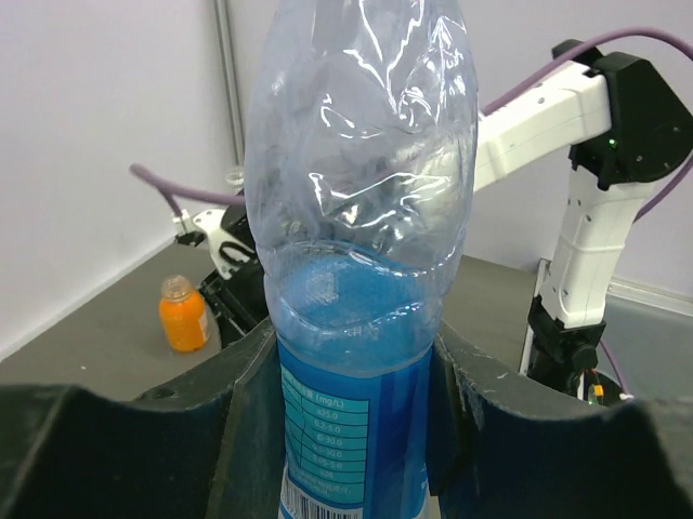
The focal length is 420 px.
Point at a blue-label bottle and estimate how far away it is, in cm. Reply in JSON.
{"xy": [363, 217], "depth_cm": 8.8}
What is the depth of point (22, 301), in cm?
66.4
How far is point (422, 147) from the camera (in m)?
0.086
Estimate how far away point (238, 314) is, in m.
0.429
